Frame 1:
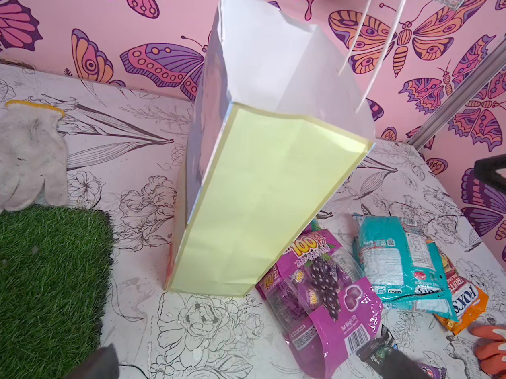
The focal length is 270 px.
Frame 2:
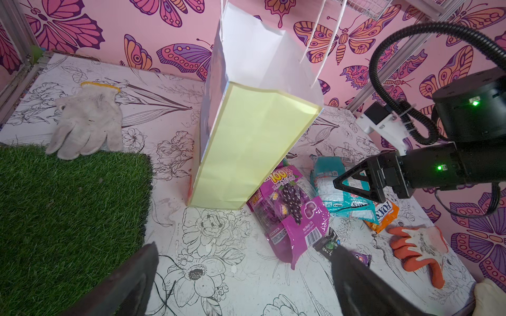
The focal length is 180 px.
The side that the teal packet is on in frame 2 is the right.
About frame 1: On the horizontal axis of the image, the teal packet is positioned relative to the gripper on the right.
